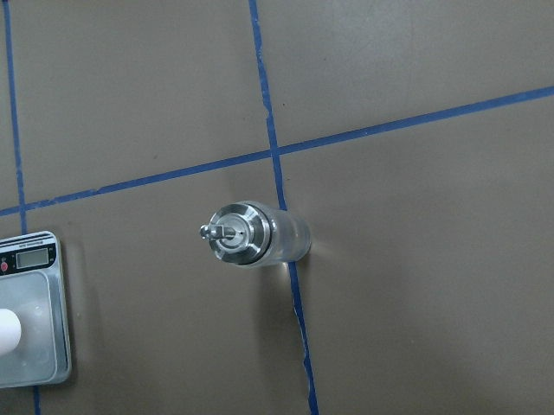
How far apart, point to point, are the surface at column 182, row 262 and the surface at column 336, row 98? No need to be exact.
284 millimetres

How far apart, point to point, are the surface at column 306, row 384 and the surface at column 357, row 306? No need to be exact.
109 millimetres

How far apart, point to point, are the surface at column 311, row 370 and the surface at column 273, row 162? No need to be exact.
253 millimetres

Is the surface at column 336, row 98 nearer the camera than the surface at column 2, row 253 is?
yes

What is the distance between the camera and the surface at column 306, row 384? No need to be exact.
467 millimetres

